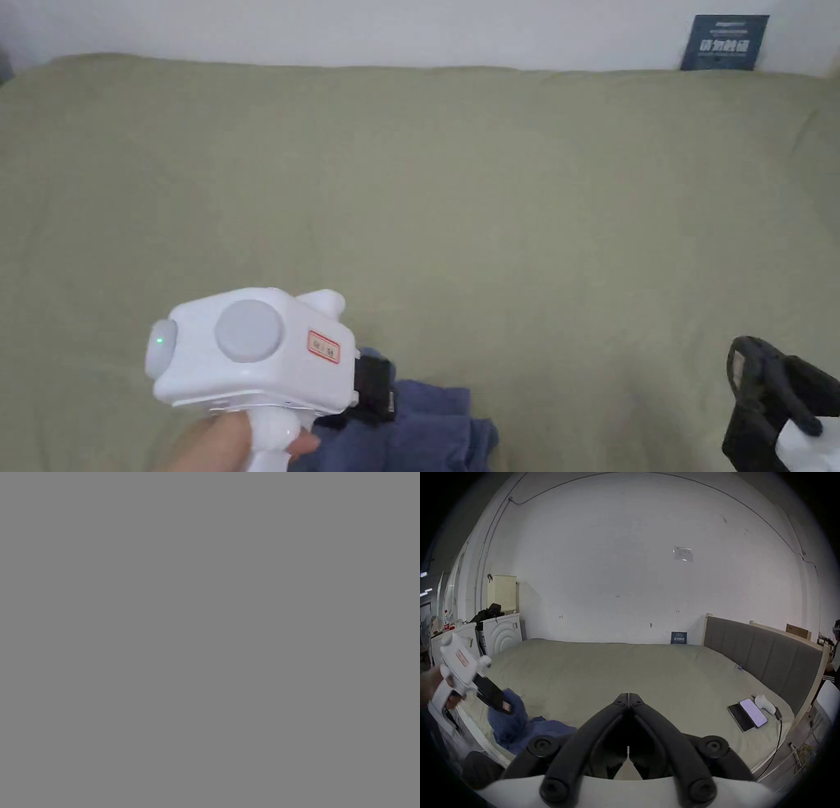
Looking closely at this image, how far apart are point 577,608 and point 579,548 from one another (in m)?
0.680

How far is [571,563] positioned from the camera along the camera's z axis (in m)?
1.074

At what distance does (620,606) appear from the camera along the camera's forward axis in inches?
46.93

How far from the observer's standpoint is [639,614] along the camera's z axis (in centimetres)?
121.0

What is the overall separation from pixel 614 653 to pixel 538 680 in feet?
1.840

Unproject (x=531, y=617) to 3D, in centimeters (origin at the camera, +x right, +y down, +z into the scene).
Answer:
(-123.4, -28.7, 123.6)

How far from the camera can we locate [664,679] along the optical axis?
0.593 meters

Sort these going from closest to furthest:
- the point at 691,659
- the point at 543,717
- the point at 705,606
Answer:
the point at 543,717
the point at 691,659
the point at 705,606

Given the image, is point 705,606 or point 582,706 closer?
point 582,706

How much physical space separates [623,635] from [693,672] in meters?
0.790

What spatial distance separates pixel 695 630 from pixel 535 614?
188.5 cm

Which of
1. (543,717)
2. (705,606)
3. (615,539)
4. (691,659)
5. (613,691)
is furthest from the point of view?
(705,606)

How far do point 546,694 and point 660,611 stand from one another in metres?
1.140

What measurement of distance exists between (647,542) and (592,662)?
1.238 m

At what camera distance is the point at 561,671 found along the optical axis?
61.3 cm

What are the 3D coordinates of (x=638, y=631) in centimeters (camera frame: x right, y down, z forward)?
(8.9, -9.1, 125.1)

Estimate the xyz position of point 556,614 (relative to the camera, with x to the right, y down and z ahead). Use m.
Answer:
(-0.826, -0.290, 1.221)

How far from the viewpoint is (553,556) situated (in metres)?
1.043

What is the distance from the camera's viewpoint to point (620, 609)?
1199 millimetres

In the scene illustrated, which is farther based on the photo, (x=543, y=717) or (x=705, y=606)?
(x=705, y=606)

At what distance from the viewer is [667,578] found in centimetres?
111.0

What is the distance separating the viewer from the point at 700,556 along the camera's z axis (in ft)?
3.347

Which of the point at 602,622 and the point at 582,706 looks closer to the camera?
the point at 582,706
